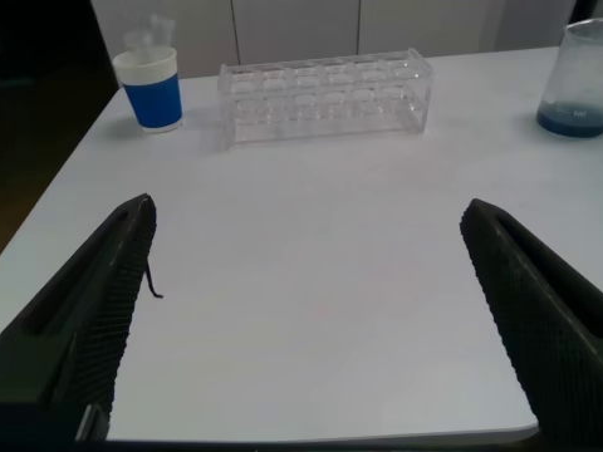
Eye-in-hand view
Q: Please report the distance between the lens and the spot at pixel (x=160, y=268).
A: The spot at pixel (x=160, y=268) sits about 33.4 cm away.
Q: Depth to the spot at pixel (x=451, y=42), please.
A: Estimated at 116.7 cm.
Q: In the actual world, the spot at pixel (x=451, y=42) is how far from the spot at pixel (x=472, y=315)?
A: Roughly 109.2 cm in a straight line.
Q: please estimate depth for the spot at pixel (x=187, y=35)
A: 124.2 cm or so.
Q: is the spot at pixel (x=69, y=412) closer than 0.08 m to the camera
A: yes
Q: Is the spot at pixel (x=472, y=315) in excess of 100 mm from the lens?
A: yes
